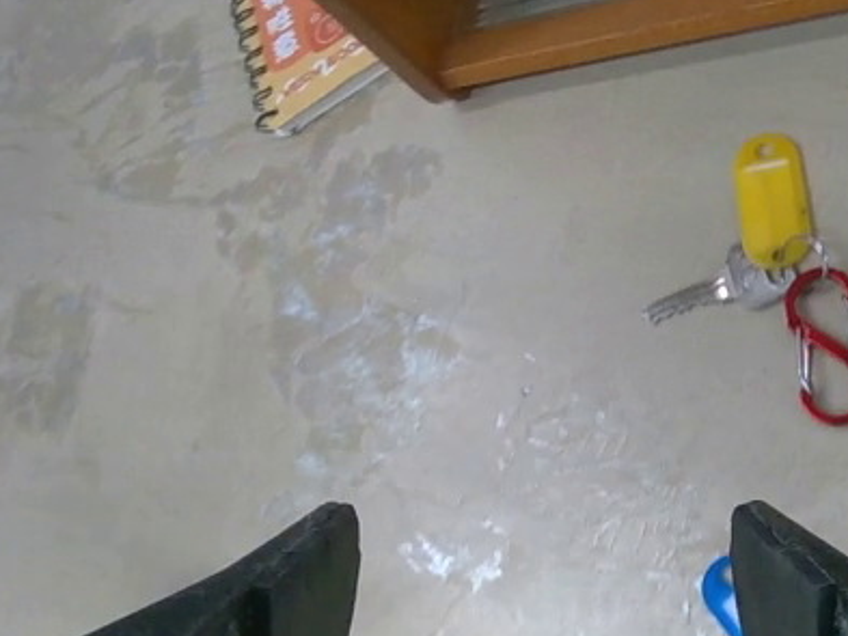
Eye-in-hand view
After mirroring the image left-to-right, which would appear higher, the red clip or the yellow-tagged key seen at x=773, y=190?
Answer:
the yellow-tagged key
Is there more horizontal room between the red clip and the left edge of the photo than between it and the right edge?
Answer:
yes
